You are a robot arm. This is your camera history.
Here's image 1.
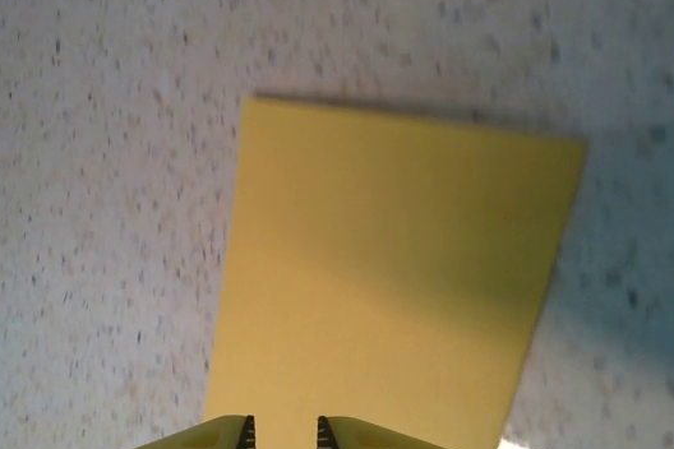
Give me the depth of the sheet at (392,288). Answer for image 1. 139 millimetres
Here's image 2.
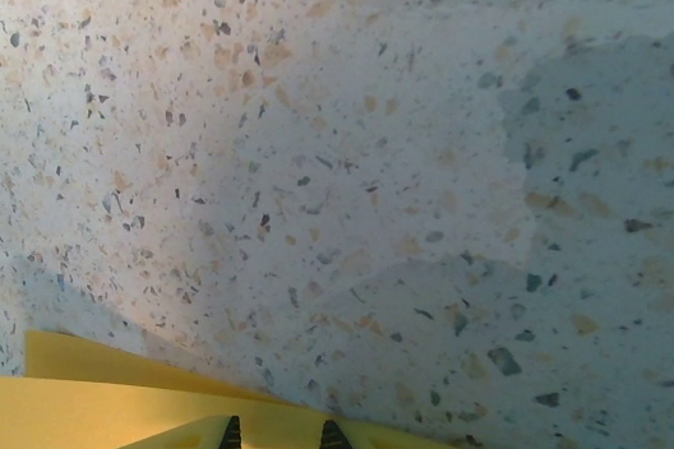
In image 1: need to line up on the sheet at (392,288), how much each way right 30 millimetres; up 2 millimetres
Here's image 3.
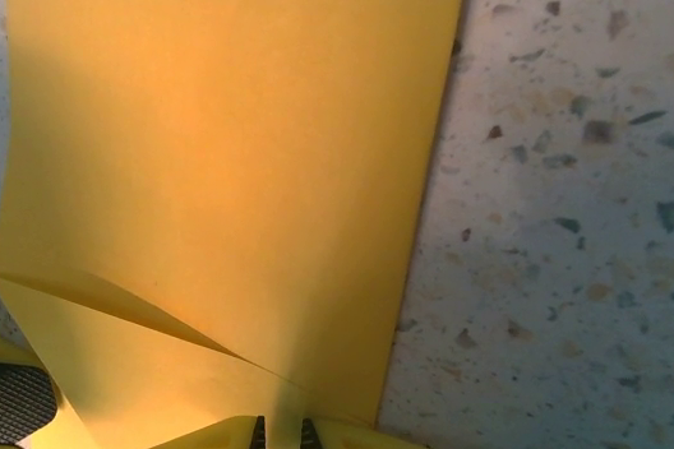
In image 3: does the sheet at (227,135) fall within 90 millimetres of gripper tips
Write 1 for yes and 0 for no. 1
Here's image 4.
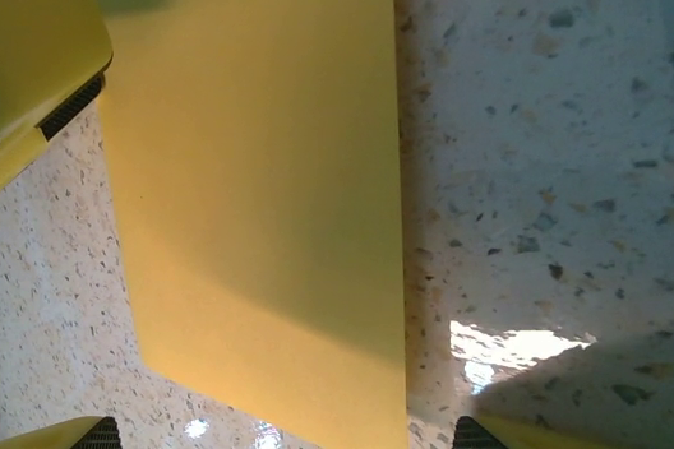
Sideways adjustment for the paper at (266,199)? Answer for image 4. left 4 millimetres
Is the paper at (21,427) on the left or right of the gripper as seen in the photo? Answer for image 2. left
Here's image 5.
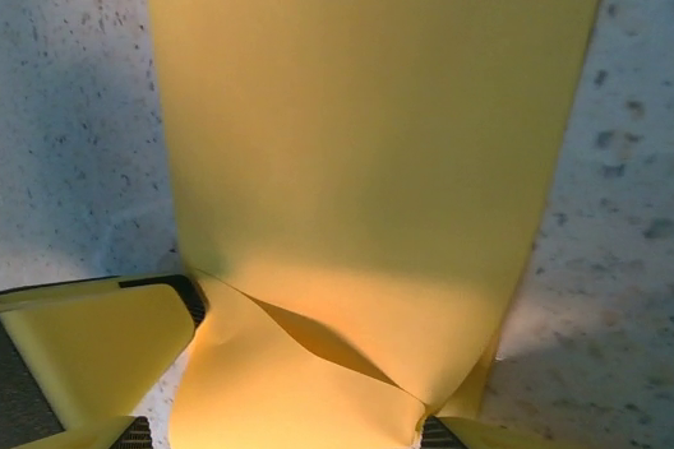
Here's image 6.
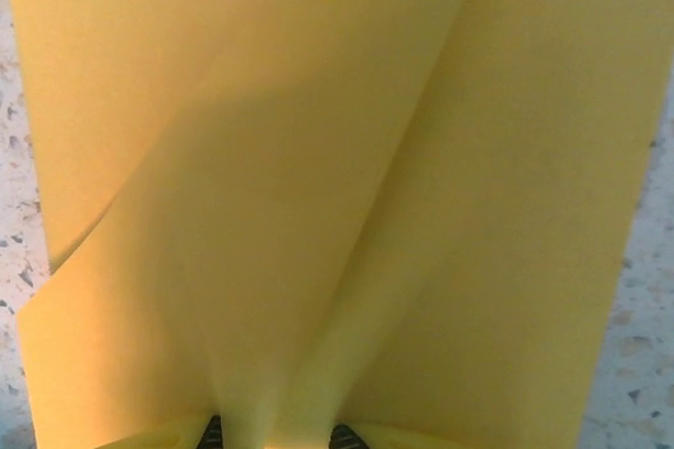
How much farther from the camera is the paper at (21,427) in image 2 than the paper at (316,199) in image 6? 65 millimetres
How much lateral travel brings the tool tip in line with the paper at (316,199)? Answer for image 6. right 4 millimetres
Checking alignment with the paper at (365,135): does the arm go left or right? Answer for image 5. right
